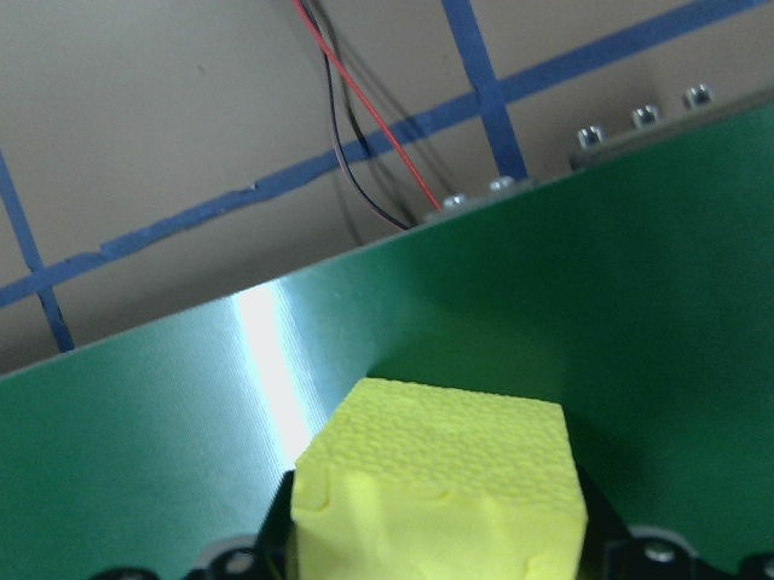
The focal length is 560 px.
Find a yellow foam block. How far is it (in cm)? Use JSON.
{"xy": [426, 482], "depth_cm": 12.3}
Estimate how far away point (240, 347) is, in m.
0.183
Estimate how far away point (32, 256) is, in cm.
28.4
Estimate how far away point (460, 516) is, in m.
0.121
